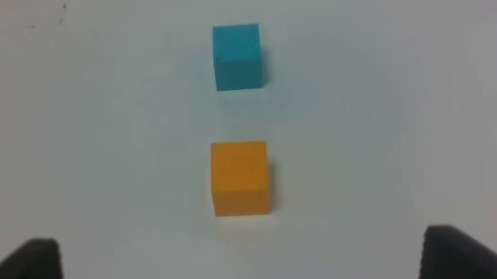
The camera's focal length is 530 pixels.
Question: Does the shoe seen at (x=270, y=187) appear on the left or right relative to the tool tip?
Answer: No shoe in view.

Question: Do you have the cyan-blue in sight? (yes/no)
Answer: Yes.

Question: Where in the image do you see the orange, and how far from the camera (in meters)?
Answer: (x=241, y=177), 0.364 metres

